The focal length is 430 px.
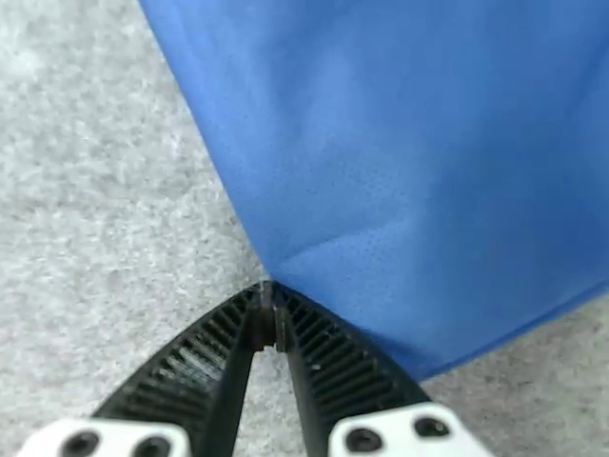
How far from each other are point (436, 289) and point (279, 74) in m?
0.071

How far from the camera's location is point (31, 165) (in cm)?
11.3

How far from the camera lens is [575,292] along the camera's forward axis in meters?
0.123

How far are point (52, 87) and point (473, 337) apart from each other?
0.131m

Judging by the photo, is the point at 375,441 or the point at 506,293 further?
the point at 506,293

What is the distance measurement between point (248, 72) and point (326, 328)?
0.066 meters

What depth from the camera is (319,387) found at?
8.7 cm

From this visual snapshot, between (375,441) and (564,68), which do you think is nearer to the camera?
(375,441)

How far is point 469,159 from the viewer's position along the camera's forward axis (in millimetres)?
114

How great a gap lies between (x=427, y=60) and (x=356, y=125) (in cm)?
2.3

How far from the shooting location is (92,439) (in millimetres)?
72

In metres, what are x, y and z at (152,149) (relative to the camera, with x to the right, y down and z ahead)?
(-0.040, -0.021, 0.114)

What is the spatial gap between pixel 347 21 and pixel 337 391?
8.5 cm

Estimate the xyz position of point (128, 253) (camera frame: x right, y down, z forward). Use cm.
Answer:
(-4.8, 0.7, 11.9)

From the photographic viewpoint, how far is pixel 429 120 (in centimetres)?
11.1

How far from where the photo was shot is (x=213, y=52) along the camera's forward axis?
0.351 feet

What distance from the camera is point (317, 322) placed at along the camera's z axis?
0.105 metres

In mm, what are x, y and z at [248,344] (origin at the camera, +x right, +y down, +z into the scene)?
(-14, 29, 108)

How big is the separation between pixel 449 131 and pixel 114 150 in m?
0.088

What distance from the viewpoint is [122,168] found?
11.4 centimetres
